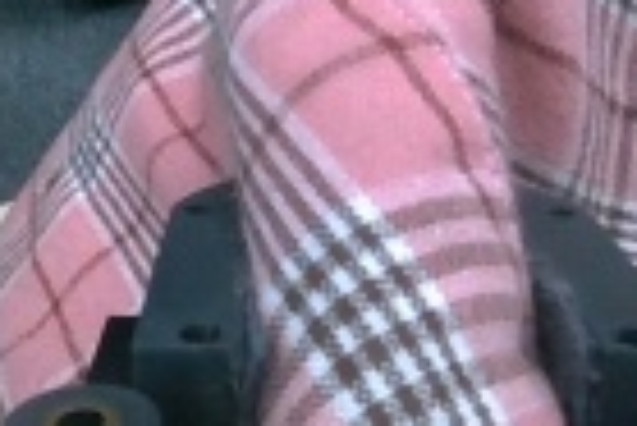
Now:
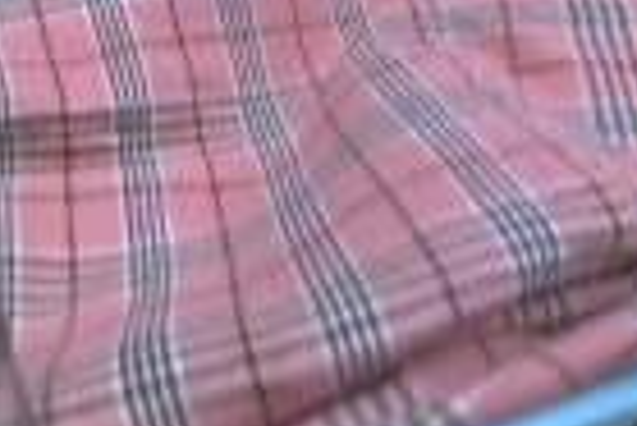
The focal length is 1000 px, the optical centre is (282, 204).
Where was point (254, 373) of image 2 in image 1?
out of view
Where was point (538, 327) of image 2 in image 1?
out of view
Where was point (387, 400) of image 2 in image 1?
out of view
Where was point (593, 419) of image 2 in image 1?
out of view
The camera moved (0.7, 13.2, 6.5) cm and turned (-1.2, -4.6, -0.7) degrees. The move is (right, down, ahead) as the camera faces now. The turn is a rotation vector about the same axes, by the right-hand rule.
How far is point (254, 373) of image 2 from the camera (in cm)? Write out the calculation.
In image 1: out of view, so can't triangulate
Depth ~ 15.2 cm
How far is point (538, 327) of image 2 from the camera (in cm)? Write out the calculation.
In image 1: out of view, so can't triangulate
Depth ~ 15.8 cm
